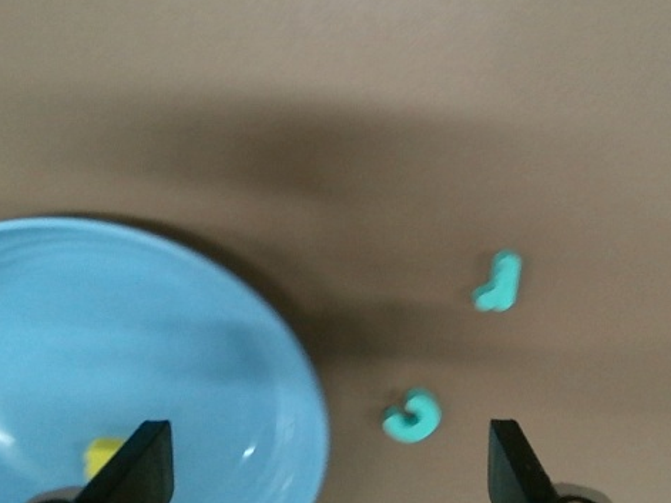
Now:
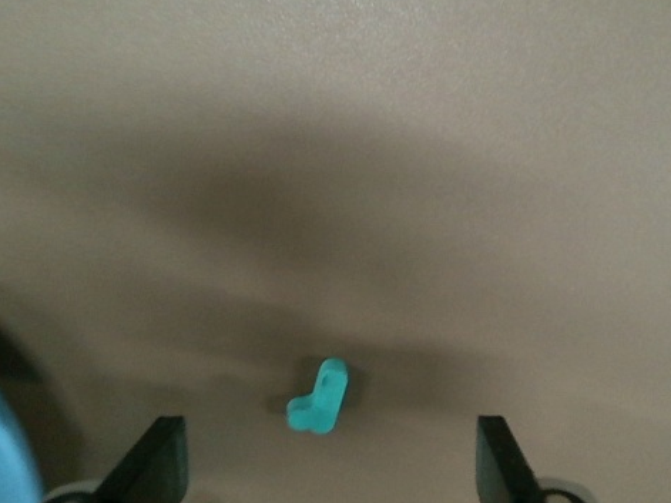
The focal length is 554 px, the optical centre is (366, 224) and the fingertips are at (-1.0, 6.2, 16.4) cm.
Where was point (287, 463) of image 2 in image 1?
[477, 340]
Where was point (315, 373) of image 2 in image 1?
[490, 264]
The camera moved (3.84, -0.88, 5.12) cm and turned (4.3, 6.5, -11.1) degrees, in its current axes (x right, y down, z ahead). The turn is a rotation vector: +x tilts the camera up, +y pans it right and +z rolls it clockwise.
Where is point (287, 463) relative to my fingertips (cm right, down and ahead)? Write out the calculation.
Match in image 1: (477, 340)
Lens distortion: small
Without the rotation = (477, 340) rotated by (-4.3, -6.5, 11.1) degrees = (386, 395)
Parallax in x = 386 - 287 = 99 px
Pixels from centre = 386 - 366 = 20 px
Depth = (focal length * move right - pixels from centre * move ahead) / parallax = (554 * 3.84 - 20 * 5.12) / 99 = (2127.36 - 102.4) / 99 = 2024.96 / 99 = 20.5 cm
Right of the camera = (x - centre x) * depth / focal length = (287 - 366) * 20.5 / 554 = -2.9 cm
Down from the camera = (y - centre y) * depth / focal length = (463 - 224) * 20.5 / 554 = 8.8 cm
From the fingertips = (right, down, depth) - fingertips = (-2.9, 8.8, 20.5) - (-1.0, 6.2, 16.4) = (-1.9, 2.6, 4.1) cm
Between the fingers? no
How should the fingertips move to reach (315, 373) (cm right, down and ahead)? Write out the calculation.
Match in image 1: (490, 264)
Lens distortion: small
Without the rotation = (490, 264) rotated by (-4.3, -6.5, 11.1) degrees = (413, 322)
Parallax in x = 413 - 315 = 98 px
Pixels from centre = 413 - 366 = 47 px
Depth = (focal length * move right - pixels from centre * move ahead) / parallax = (554 * 3.84 - 47 * 5.12) / 98 = (2127.36 - 240.64) / 98 = 1886.72 / 98 = 19.3 cm
Right of the camera = (x - centre x) * depth / focal length = (315 - 366) * 19.3 / 554 = -1.8 cm
Down from the camera = (y - centre y) * depth / focal length = (373 - 224) * 19.3 / 554 = 5.2 cm
From the fingertips = (right, down, depth) - fingertips = (-1.8, 5.2, 19.3) - (-1.0, 6.2, 16.4) = (-0.8, -1.0, 2.9) cm
Between the fingers? no
